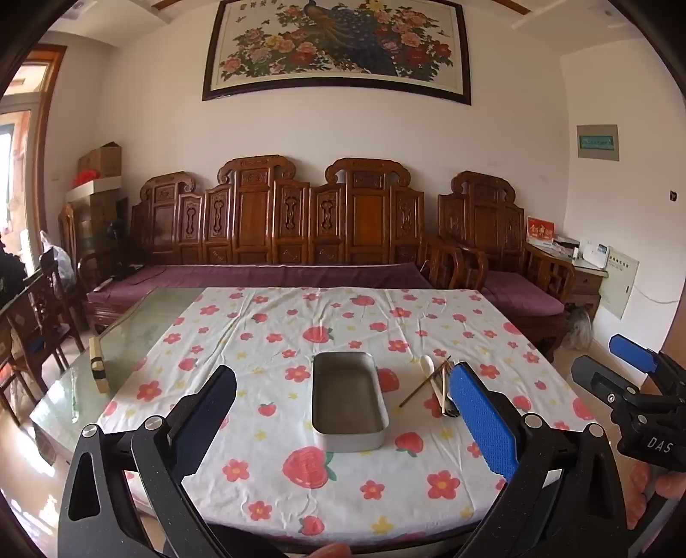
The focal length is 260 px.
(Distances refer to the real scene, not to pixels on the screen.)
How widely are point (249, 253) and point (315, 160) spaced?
0.707 meters

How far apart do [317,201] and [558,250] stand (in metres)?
1.763

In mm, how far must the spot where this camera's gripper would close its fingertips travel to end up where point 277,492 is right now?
320

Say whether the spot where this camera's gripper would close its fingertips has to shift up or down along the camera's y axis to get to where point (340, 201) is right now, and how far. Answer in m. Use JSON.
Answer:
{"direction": "up", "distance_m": 0.577}

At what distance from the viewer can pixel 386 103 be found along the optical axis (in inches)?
52.49

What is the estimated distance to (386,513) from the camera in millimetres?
269

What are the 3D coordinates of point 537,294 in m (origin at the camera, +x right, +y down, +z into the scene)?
(1.101, 0.014, 1.193)

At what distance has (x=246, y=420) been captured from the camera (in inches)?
16.46

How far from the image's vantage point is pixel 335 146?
4.754 feet

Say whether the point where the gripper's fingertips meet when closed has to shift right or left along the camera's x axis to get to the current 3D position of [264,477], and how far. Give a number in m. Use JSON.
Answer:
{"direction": "left", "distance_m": 0.119}

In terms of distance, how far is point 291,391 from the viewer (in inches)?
19.69

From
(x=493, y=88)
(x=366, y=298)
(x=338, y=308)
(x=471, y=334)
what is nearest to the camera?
(x=471, y=334)

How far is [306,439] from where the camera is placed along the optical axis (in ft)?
1.296

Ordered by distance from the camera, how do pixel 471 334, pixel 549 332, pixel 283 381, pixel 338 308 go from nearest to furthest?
pixel 283 381
pixel 471 334
pixel 338 308
pixel 549 332

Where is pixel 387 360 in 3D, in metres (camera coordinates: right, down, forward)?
(0.106, 0.160, 0.601)

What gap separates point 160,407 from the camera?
40.3 centimetres

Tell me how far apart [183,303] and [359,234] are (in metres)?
1.062

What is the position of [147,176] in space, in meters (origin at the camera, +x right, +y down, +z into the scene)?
(-1.469, -0.868, 1.438)

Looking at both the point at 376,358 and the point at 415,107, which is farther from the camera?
the point at 415,107

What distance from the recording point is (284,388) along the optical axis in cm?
50.5

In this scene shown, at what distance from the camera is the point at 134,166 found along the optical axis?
1.394 meters

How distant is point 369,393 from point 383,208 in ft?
4.129

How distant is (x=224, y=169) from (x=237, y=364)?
55.04 inches

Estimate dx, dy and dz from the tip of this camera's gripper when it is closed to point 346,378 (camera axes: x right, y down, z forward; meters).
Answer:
(0.008, 0.148, 0.409)

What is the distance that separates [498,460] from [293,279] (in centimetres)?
131.8

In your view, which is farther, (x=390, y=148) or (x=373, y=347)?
(x=390, y=148)
